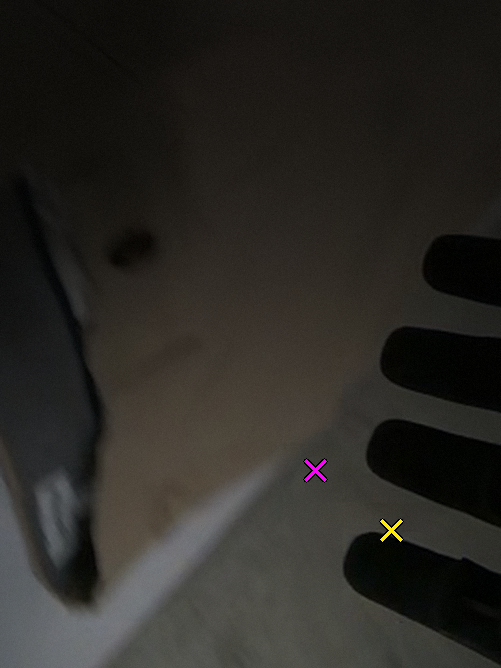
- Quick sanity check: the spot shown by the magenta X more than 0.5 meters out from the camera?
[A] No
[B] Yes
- [B]
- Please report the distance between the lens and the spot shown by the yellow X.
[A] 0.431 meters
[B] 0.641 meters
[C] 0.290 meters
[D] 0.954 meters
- [B]
